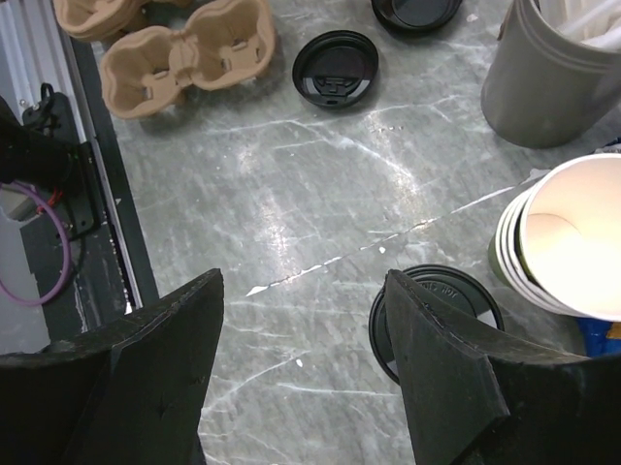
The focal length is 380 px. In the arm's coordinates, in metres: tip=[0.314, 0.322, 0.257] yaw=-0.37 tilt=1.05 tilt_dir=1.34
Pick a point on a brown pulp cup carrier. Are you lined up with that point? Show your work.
Brown pulp cup carrier: pixel (225, 46)
Where the gripper would land if lowered vertically: (372, 287)
Error right in the image ≈ -0.165 m
Error up in the image ≈ 0.285 m
Image right, in the arm's axes = (cos(yaw), sin(yaw)) = (cos(-0.37), sin(-0.37)) = (0.932, -0.362)
Image up, in the arm's axes = (-sin(yaw), cos(yaw)) = (0.362, 0.932)
Move = error right × image right + error up × image up = -0.165 × (0.932, -0.362) + 0.285 × (0.362, 0.932) = (-0.051, 0.325) m
Target = tip + move = (0.314, 0.322) + (-0.051, 0.325) = (0.263, 0.647) m
Length of the move = √((-0.051)² + 0.325²) = 0.329 m
Lined up (within 0.02 m)? 0.329 ≥ 0.02, so no
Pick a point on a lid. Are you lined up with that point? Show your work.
Lid: pixel (335, 68)
Where the gripper would land if lowered vertically: (372, 287)
Error right in the image ≈ -0.032 m
Error up in the image ≈ 0.235 m
Image right, in the arm's axes = (cos(yaw), sin(yaw)) = (cos(-0.37), sin(-0.37)) = (0.932, -0.362)
Image up, in the arm's axes = (-sin(yaw), cos(yaw)) = (0.362, 0.932)
Move = error right × image right + error up × image up = -0.032 × (0.932, -0.362) + 0.235 × (0.362, 0.932) = (0.055, 0.231) m
Target = tip + move = (0.314, 0.322) + (0.055, 0.231) = (0.369, 0.553) m
Length of the move = √(0.055² + 0.231²) = 0.237 m
Lined up (within 0.02 m)? 0.237 ≥ 0.02, so no
